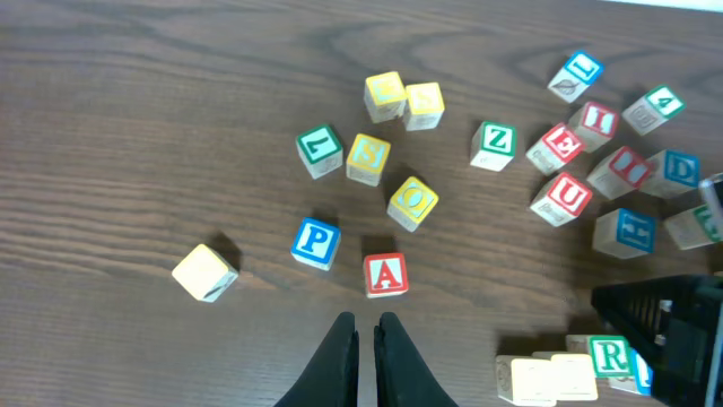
Could you estimate how far point (9, 308) is from the camera in millimetres?
=> 281 mm.
Please give distance of point (568, 322) from point (365, 268). [millimetres]
=> 175 mm.
From this vantage point, how far off is point (57, 285) in millimetres?
=> 288 mm.
how far away is point (365, 268) from the camera in this shot
[millimetres]
=> 277 mm.
Has point (568, 322) got more than 400 mm of space between it and the camera?
=> Nope.
What depth does the camera see point (255, 164) at in millimetres?
=> 329 mm.
Seen from the camera, which is farther off, point (567, 39) or point (18, 292)?
=> Point (567, 39).
I'd like to know the distance between point (567, 39) and point (255, 164). [millimetres]
=> 355 mm.
